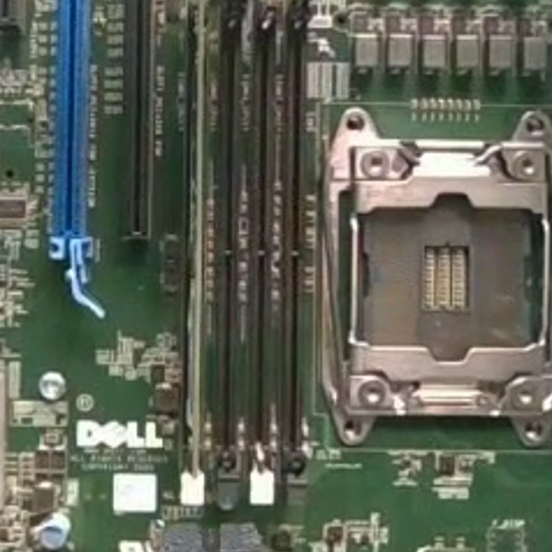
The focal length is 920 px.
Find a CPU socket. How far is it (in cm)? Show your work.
Position in the image: (446, 267)
Opposite edges: (446, 140), (446, 416)
Apparent size = 416 - 140 = 276 px
Real size: about 8.5 cm
Distance = focal length * real size / apparent size = 920 * 8.5 / 276 = 28.3 cm
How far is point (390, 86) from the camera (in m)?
0.29
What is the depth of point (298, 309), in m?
0.28
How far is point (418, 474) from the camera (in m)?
0.28
